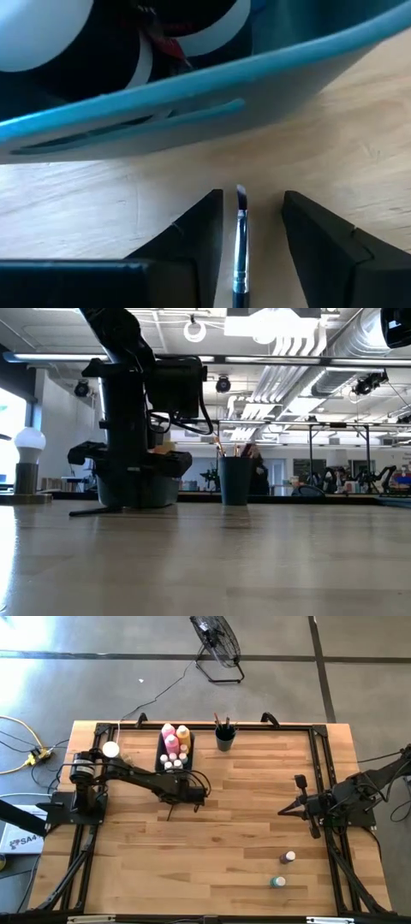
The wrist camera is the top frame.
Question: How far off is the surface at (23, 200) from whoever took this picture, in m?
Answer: 0.127 metres

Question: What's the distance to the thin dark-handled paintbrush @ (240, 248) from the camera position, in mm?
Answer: 103 millimetres

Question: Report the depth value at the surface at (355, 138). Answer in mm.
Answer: 101 millimetres

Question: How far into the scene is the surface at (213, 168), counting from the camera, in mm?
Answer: 111 millimetres

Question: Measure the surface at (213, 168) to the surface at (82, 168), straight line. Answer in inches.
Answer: 2.2 inches

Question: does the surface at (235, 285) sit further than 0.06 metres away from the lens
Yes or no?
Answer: yes

